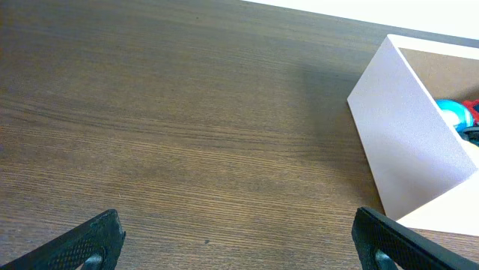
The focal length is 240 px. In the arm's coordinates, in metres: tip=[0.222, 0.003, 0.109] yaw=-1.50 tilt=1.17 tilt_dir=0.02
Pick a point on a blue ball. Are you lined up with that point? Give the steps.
Blue ball: at (458, 117)
Going straight down, the gripper lands: below the picture
Offset right in the picture ~ 0.257 m
Offset up in the picture ~ 0.157 m
Picture right, in the arm's axes = (cos(yaw), sin(yaw)) = (cos(-1.50), sin(-1.50)) = (0.071, -0.997)
Picture up, in the arm's axes = (-sin(yaw), cos(yaw)) = (0.997, 0.071)
Move = offset right * picture right + offset up * picture up = 0.257 * (0.071, -0.997) + 0.157 * (0.997, 0.071) = (0.175, -0.245) m
Target = tip + move = (0.222, 0.003) + (0.175, -0.245) = (0.397, -0.242) m
Length of the move = sqrt(0.175**2 + (-0.245)**2) = 0.301 m
Lined up (within 0.02 m)? 0.301 >= 0.02, so no
